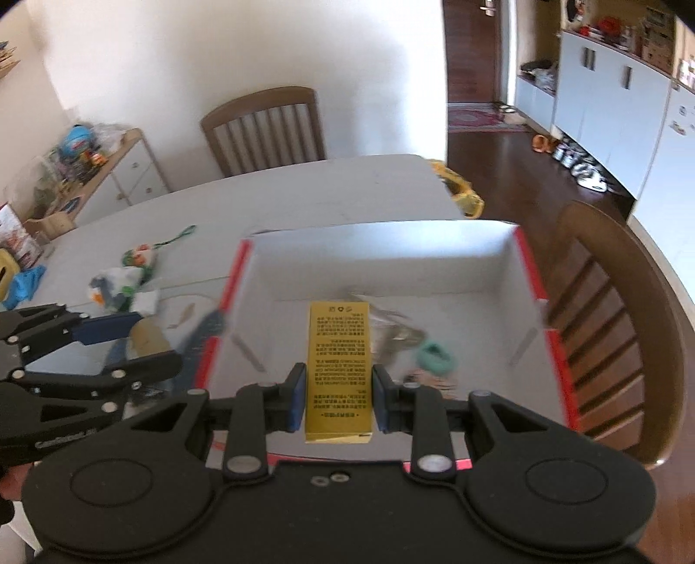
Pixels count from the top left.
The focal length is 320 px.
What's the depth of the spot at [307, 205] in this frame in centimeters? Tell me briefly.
About 52 cm.
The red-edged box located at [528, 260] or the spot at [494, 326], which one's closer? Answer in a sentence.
The red-edged box located at [528, 260] is nearer.
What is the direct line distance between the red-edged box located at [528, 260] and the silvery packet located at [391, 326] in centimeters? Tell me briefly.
Close to 15 cm.
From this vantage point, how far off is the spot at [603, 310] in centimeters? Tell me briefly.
97 cm, roughly.
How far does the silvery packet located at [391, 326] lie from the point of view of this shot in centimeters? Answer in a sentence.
The silvery packet located at [391, 326] sits about 31 cm away.
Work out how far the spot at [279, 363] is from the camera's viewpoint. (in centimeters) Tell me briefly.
Estimated at 35 cm.
